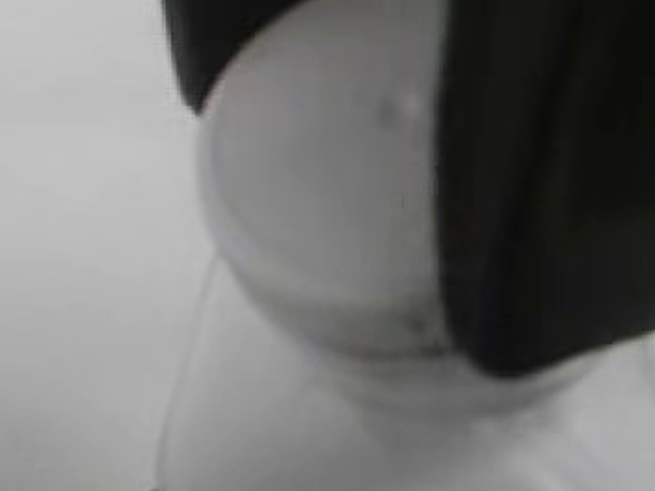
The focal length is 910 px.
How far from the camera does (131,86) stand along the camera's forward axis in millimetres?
331

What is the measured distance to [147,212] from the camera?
0.281m

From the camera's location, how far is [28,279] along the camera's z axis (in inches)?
10.24

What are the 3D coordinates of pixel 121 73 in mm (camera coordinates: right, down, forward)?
(-73, -62, 337)

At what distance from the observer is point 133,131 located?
1.023 feet

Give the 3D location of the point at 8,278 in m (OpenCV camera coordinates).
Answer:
(-0.087, 0.009, 0.261)

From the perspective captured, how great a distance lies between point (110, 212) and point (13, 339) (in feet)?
0.173

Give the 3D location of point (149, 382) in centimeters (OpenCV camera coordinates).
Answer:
(-4.4, 3.4, 23.3)

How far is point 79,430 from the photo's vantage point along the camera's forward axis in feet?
0.731

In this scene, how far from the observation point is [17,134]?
0.310m

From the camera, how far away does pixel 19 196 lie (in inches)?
11.29

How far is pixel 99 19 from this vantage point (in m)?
0.365

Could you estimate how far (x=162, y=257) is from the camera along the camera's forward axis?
26.7 centimetres

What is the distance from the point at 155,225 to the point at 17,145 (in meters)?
0.062
